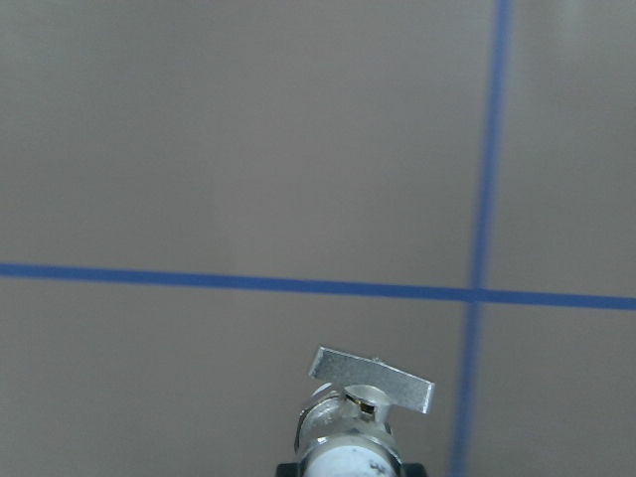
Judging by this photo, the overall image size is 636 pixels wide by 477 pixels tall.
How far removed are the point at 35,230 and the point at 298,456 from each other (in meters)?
0.252

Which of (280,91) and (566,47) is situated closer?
(280,91)

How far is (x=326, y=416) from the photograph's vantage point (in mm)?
209

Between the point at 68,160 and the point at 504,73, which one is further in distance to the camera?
the point at 504,73

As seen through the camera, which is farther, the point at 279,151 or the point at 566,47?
the point at 566,47

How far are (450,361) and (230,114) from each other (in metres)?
0.250

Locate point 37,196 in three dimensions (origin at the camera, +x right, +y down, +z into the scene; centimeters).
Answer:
(-19.8, -3.1, 32.5)

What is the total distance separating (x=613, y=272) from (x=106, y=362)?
39.7 cm

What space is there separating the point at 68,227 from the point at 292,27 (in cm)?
21.9

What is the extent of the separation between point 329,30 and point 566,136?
205mm

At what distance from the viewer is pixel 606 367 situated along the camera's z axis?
372mm

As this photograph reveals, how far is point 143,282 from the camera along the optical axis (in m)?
0.332

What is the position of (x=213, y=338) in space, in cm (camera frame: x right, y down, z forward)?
(-7.7, 7.2, 33.8)

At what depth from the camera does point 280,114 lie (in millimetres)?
343

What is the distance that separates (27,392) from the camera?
0.324 m

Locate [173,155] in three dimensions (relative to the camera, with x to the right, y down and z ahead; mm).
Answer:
(-105, -62, 334)

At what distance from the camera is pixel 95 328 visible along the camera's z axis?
0.329 meters

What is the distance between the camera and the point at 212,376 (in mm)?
338

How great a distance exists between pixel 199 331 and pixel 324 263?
0.104 meters

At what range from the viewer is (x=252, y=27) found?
0.341 metres

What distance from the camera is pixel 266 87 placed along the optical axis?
342 millimetres
